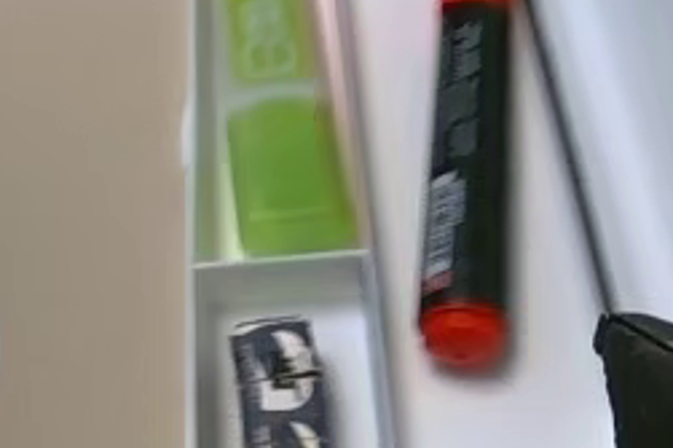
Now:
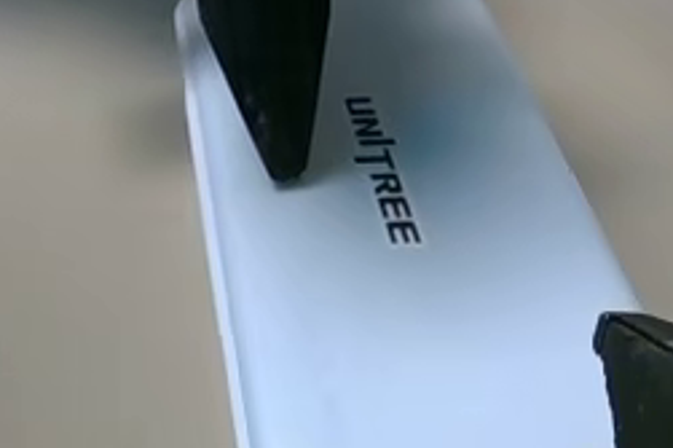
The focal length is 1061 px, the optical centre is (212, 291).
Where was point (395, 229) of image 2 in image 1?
moved
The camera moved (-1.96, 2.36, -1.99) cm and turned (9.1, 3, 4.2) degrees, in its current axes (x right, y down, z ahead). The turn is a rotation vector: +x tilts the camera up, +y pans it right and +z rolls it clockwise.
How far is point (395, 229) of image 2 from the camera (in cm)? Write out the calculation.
In image 1: it moved, so can't triangulate
Depth: about 24.3 cm
